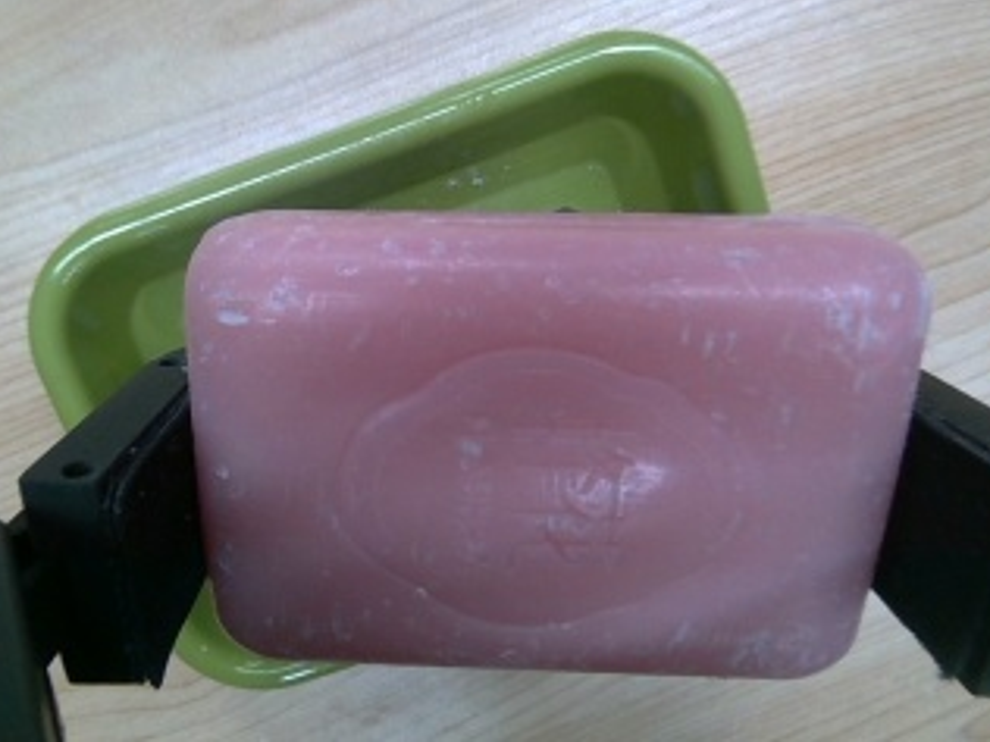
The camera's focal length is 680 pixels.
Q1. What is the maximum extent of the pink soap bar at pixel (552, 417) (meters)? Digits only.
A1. 0.070

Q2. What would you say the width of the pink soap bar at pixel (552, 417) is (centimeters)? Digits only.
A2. 4.8

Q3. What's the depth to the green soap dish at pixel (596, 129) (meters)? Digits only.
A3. 0.131

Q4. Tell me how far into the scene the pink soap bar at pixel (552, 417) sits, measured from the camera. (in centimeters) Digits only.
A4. 6.3

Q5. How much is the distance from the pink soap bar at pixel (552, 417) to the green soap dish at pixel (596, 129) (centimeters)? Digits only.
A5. 8.7

